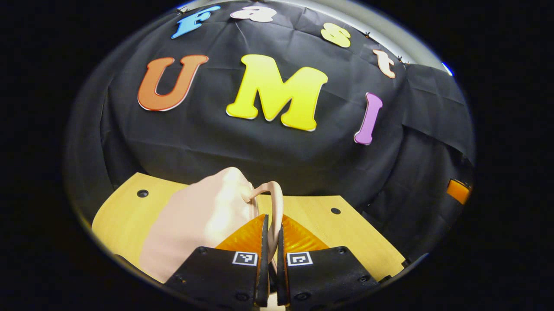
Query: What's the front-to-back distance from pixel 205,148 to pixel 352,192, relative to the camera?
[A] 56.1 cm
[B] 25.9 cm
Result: [B] 25.9 cm
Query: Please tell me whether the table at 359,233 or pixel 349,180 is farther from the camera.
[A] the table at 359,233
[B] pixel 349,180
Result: [B] pixel 349,180
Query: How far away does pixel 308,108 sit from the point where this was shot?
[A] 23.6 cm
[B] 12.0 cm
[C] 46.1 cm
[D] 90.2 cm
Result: [C] 46.1 cm
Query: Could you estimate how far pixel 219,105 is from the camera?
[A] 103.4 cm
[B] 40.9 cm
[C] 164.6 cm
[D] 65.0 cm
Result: [B] 40.9 cm
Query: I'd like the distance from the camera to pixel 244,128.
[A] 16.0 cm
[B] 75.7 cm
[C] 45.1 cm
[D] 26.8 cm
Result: [C] 45.1 cm
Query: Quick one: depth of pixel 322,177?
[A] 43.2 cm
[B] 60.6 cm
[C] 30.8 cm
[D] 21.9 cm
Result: [B] 60.6 cm
